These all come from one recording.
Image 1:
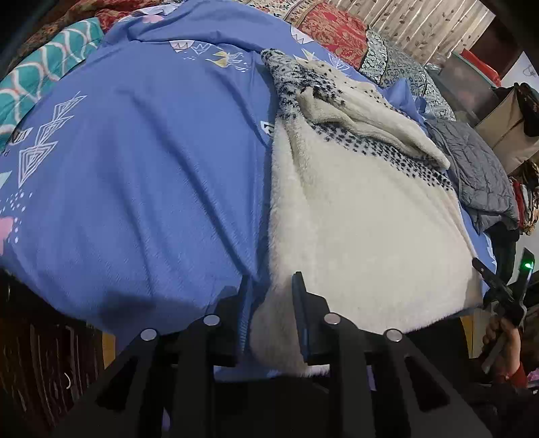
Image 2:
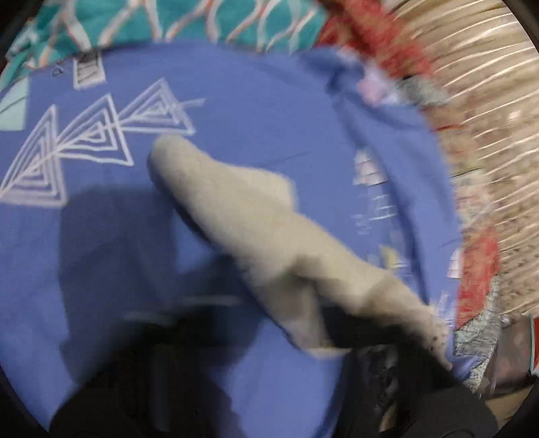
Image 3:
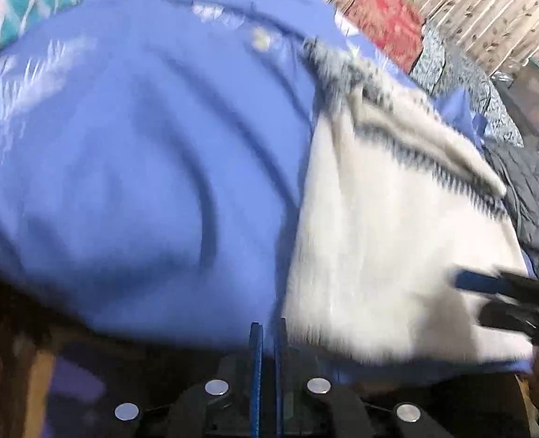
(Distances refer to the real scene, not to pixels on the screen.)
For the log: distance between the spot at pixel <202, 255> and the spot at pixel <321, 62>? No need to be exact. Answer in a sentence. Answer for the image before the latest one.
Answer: The actual distance between the spot at pixel <202, 255> and the spot at pixel <321, 62> is close to 427 millimetres.
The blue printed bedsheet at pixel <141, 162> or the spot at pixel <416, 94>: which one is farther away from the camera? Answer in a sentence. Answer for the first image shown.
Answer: Of the blue printed bedsheet at pixel <141, 162> and the spot at pixel <416, 94>, the camera is farther from the spot at pixel <416, 94>.
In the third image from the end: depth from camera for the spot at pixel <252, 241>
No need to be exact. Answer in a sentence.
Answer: From the lens, the spot at pixel <252, 241> is about 178 millimetres away.
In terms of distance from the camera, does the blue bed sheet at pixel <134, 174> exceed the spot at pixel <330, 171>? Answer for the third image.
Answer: Nope.
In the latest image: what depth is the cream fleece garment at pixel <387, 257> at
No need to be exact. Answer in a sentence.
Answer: Relative to the camera, the cream fleece garment at pixel <387, 257> sits at a depth of 247 millimetres.
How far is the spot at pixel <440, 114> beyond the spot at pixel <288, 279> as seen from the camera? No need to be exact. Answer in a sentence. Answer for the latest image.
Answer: The distance from the camera to the spot at pixel <440, 114> exceeds that to the spot at pixel <288, 279> by 396 millimetres.
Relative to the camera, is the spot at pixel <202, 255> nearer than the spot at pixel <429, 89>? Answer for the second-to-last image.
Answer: Yep.
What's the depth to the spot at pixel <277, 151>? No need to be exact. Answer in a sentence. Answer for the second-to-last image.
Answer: The z-distance from the camera to the spot at pixel <277, 151> is 214 millimetres.
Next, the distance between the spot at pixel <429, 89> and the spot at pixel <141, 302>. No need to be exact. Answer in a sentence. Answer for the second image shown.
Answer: The spot at pixel <429, 89> and the spot at pixel <141, 302> are 672 millimetres apart.
